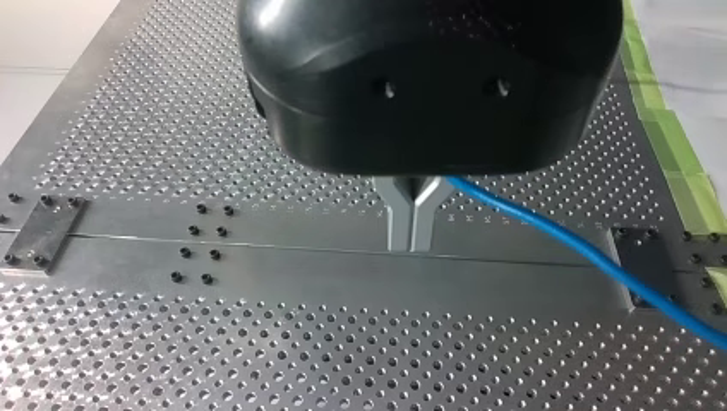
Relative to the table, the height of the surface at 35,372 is 0 millimeters.
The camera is 438 millimeters above the table.
